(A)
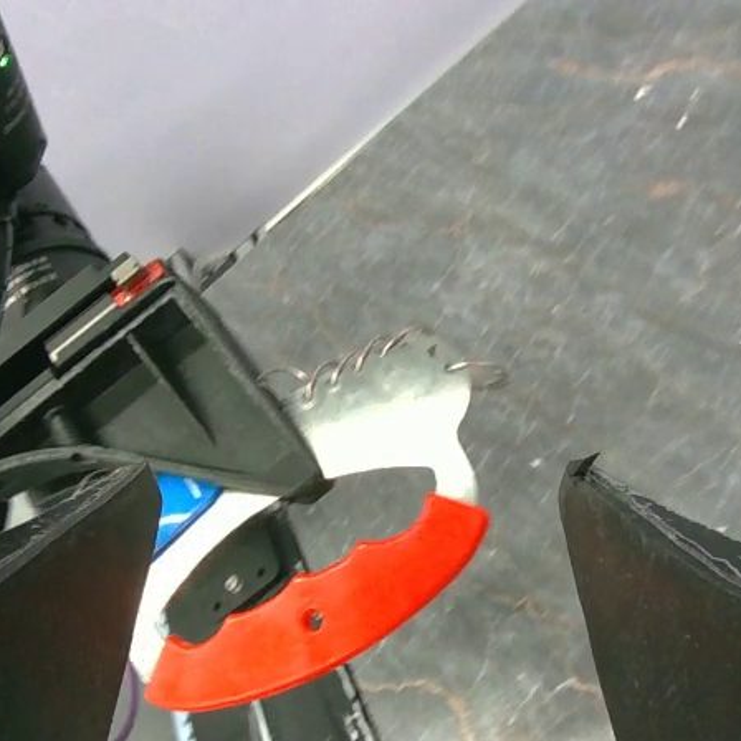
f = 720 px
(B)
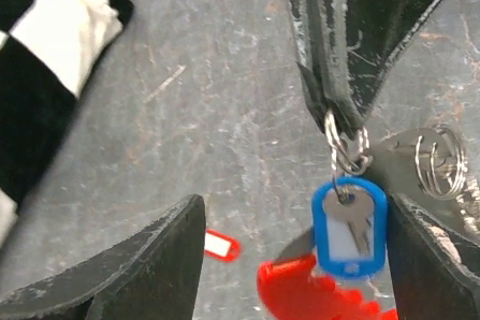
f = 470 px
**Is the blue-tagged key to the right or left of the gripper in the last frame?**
Right

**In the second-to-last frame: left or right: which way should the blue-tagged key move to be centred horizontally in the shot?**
Right

